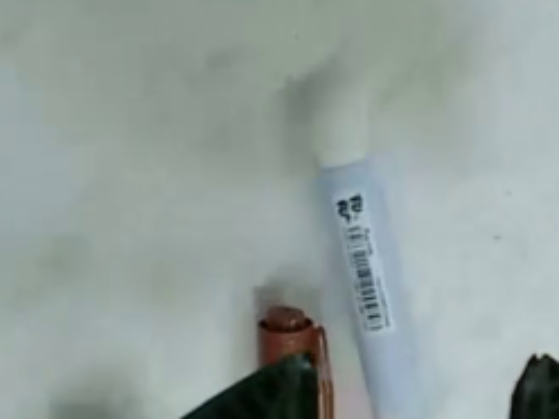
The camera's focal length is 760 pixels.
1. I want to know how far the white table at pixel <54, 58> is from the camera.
169 mm or so.
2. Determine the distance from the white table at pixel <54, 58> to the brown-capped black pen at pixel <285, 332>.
Roughly 79 mm in a straight line.
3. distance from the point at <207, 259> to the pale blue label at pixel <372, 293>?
Around 41 mm, point to point.
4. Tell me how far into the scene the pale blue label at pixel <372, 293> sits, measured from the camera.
Approximately 186 mm.
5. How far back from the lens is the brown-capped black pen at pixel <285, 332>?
The brown-capped black pen at pixel <285, 332> sits about 181 mm away.
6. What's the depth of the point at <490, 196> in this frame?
That's 191 mm.
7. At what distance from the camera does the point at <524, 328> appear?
Roughly 198 mm from the viewpoint.
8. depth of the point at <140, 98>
The point at <140, 98> sits about 174 mm away.
